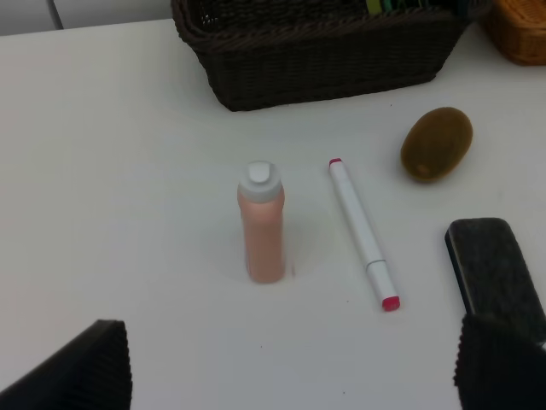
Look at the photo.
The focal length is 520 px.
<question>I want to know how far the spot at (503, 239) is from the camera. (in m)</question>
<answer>Somewhere near 0.433 m.</answer>
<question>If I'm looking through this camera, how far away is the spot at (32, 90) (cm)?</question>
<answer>57.6 cm from the camera.</answer>
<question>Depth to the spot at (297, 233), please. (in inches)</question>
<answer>18.2 in or so.</answer>
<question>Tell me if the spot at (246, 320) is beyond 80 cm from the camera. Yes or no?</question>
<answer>no</answer>
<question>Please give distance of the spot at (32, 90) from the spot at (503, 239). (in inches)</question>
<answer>It's about 19.8 in.</answer>
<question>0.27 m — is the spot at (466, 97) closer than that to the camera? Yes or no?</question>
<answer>no</answer>
